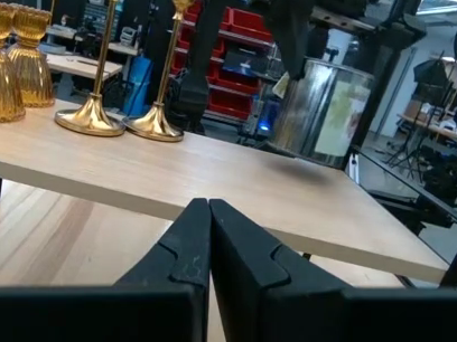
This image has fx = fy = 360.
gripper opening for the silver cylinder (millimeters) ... 74
